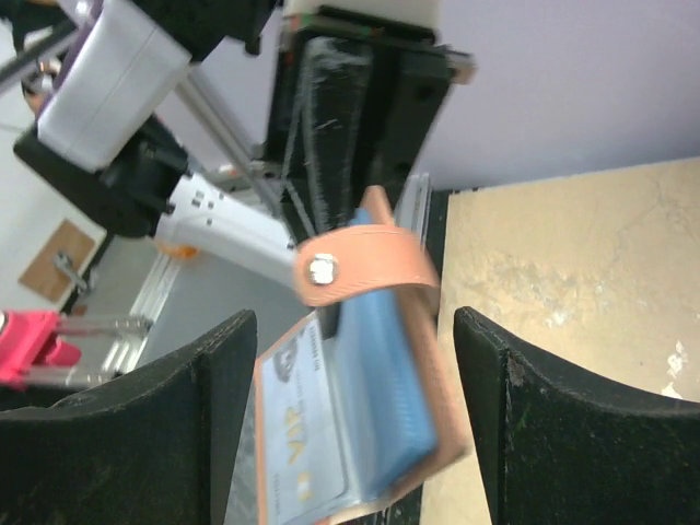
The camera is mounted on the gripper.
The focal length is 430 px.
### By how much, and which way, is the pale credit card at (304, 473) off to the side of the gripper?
Left: 2.3 centimetres

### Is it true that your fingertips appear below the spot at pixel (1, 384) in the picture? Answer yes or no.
No

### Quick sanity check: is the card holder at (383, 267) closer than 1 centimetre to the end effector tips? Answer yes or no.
No

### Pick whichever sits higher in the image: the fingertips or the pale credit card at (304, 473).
The fingertips

